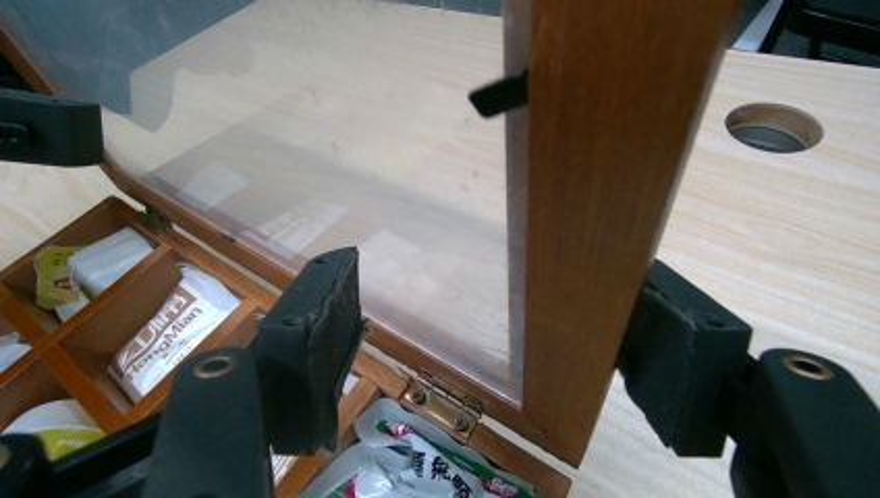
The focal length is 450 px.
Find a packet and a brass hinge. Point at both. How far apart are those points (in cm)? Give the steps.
Packet: pixel (200, 306), depth ≈ 20.0 cm
Brass hinge: pixel (432, 397), depth ≈ 14.2 cm
Offset in the image plane ≈ 10.6 cm
Depth offset = 20.0 − 14.2 = 5.8 cm
Straight-line distance = √(offset in the image plane² + depth offset²) = √(10.6² + 5.8²) = 12.1 cm
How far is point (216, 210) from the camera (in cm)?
18.1
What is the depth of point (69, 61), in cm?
16.6
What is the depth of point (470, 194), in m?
0.071
